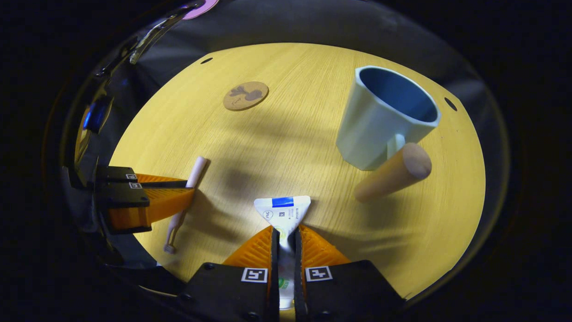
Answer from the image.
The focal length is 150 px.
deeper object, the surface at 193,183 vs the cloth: cloth not found
